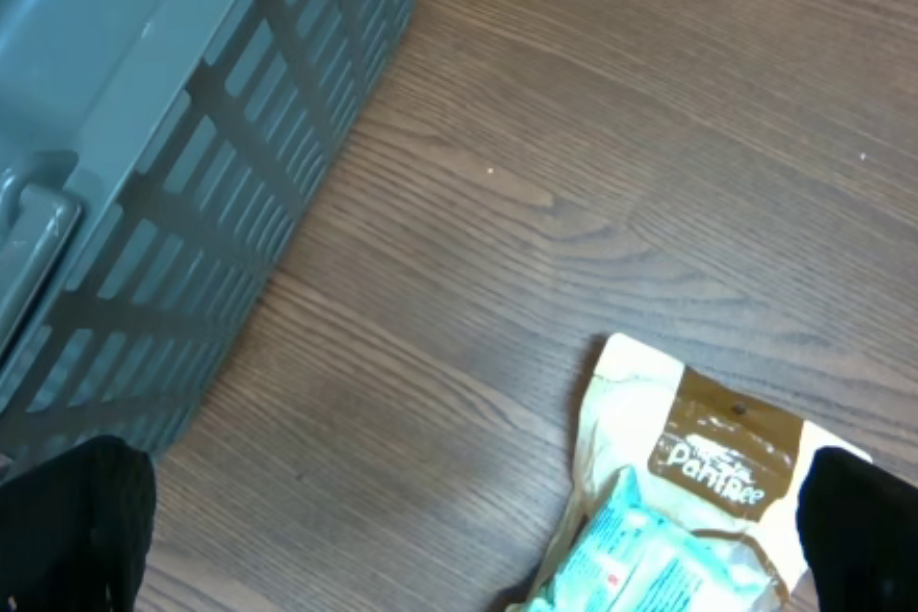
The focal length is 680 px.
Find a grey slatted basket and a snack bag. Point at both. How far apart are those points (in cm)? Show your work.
Grey slatted basket: at (103, 30), depth ≈ 42.0 cm
Snack bag: at (696, 456), depth ≈ 35.1 cm
Offset across the image ≈ 42.4 cm
Depth offset = 42.0 − 35.1 = 6.9 cm
Total distance = √(offset across the image² + depth offset²) = √(42.4² + 6.9²) = 43.0 cm
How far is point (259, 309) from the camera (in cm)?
40.7
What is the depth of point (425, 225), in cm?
41.9
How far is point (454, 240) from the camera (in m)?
0.417
